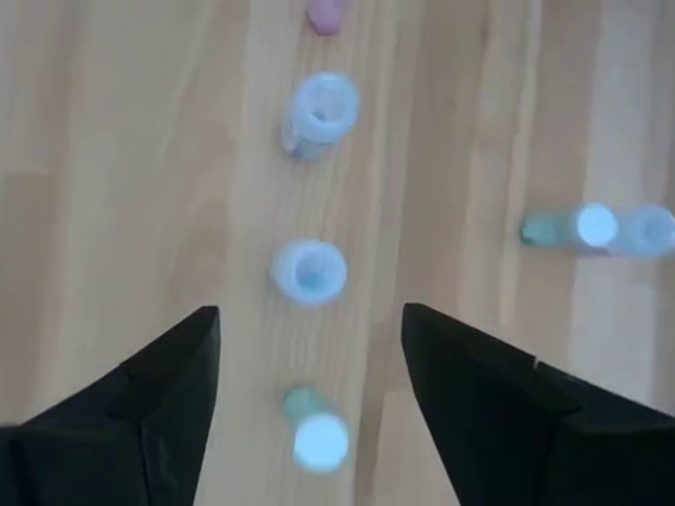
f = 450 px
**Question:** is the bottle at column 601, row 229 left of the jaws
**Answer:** No

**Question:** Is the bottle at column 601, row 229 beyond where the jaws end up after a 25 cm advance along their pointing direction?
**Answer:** No

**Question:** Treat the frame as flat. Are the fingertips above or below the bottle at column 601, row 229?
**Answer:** Below

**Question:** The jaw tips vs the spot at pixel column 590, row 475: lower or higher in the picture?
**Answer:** Higher

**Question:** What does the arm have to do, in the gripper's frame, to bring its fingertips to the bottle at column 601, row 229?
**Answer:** Right 19.6 cm, down 3.1 cm, forward 17.3 cm

